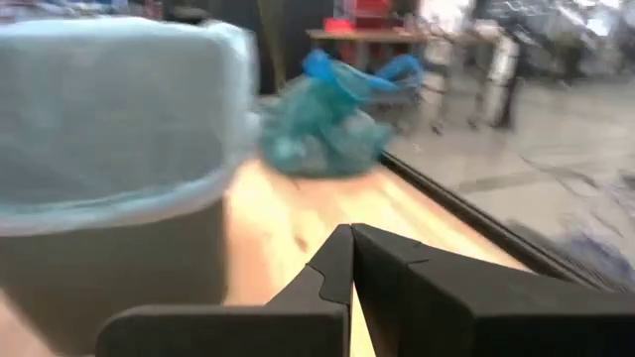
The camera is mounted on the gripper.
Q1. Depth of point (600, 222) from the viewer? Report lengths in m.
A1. Somewhere near 1.86m.

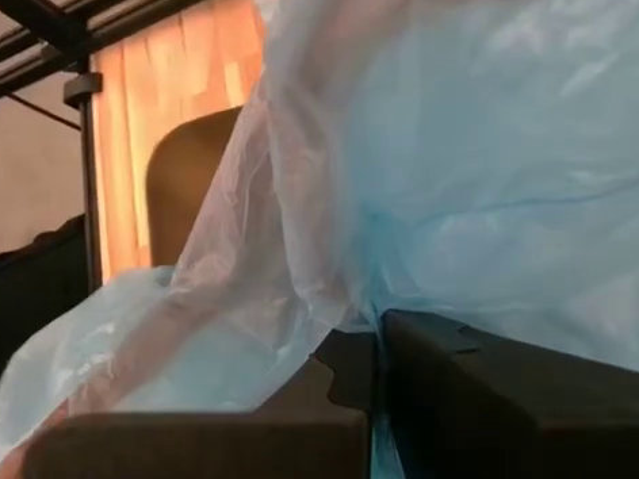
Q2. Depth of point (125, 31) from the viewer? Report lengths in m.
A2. Somewhere near 0.54m.

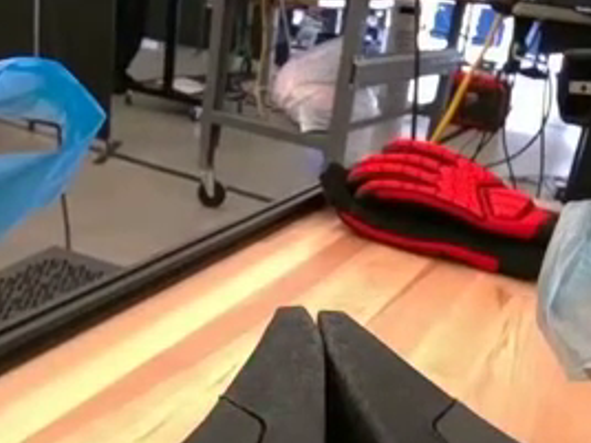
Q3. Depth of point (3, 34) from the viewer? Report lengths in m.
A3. Somewhere near 3.43m.

